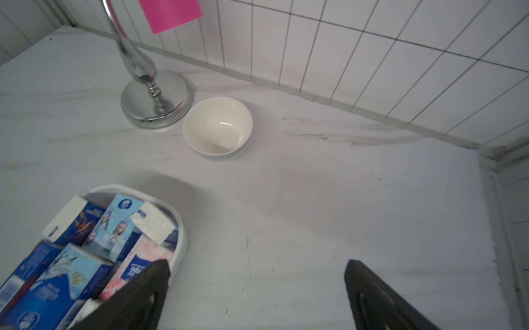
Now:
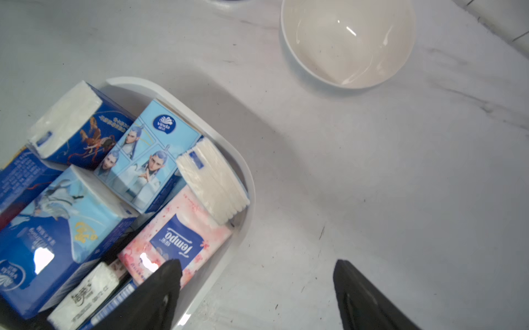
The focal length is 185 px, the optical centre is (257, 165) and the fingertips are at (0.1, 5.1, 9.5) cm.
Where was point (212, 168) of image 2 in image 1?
[151, 215]
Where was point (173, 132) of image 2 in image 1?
[130, 207]
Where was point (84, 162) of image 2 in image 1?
[76, 241]
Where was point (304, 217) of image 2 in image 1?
[232, 237]
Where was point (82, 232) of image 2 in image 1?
[76, 278]
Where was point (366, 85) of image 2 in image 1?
[239, 147]
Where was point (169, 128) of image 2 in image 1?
[128, 206]
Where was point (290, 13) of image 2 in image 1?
[189, 126]
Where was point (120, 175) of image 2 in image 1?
[99, 241]
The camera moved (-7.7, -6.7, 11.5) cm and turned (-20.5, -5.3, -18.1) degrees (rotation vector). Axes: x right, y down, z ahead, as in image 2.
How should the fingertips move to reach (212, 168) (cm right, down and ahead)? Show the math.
Match in image 1: (151, 215)
Lens distortion: small, but non-square pixels can throw off triangulation
Depth by eye ~ 12.1 cm
Right of the camera = (x - centre x) * depth / focal length = (212 - 257) * 12.1 / 185 = -2.9 cm
Down from the camera = (y - centre y) * depth / focal length = (168 - 165) * 12.1 / 185 = 0.2 cm
Offset = (right, down, depth) - fingertips = (-2.9, 0.2, 12.1) - (0.1, 5.1, 9.5) = (-3.0, -4.9, 2.6) cm
If I closed now, would that point be between the fingertips? no
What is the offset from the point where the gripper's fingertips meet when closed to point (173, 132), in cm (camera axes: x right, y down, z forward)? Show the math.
Match in image 1: (130, 207)
Lens distortion: small, but non-square pixels can throw off triangulation
Depth by eye ~ 14.8 cm
Right of the camera ~ -6.8 cm
Down from the camera ~ -2.5 cm
Offset = (right, down, depth) - fingertips = (-6.8, -2.5, 14.8) - (0.1, 5.1, 9.5) = (-6.9, -7.6, 5.3) cm
If I closed now, would that point be between the fingertips? no
